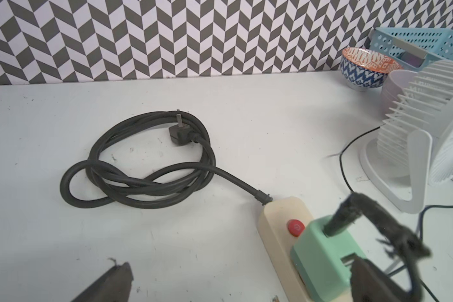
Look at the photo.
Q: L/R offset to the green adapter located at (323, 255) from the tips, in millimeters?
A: 69 mm right
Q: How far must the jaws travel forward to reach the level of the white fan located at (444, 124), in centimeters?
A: About 13.6 cm
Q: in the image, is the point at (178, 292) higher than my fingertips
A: No
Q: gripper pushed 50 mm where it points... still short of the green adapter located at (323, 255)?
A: No
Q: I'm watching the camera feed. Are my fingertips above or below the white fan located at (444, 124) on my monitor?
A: Below
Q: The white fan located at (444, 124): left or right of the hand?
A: Right
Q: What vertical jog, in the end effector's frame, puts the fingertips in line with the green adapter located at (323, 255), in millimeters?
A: 36 mm down
